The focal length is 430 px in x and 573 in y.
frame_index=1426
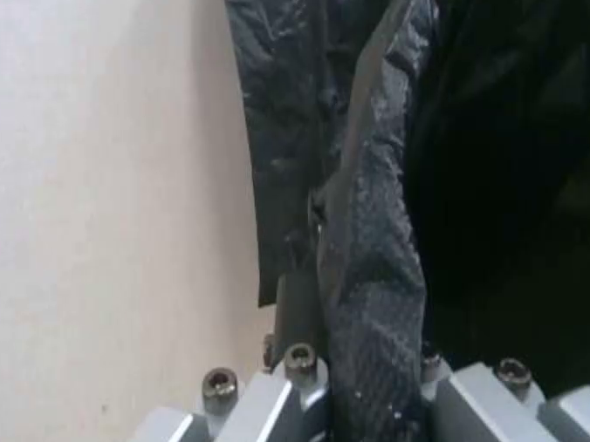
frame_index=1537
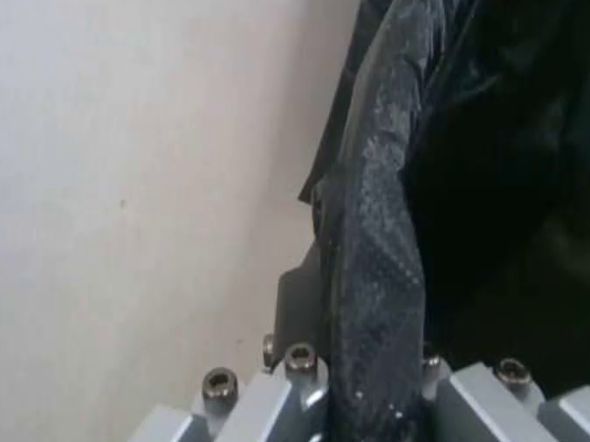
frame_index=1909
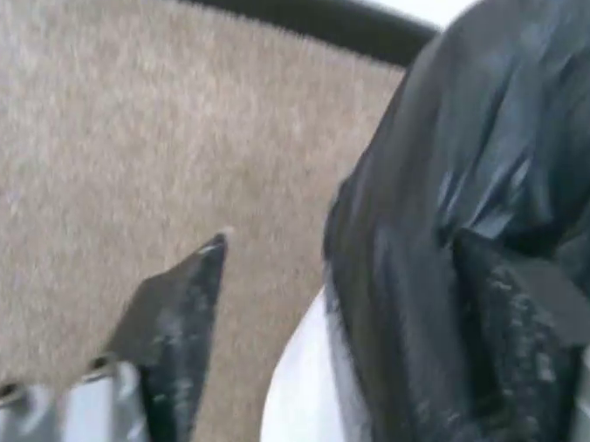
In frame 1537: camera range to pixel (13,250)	382mm
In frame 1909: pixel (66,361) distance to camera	318mm
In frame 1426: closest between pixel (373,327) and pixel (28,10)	Pixel (373,327)
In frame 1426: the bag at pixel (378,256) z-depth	101mm
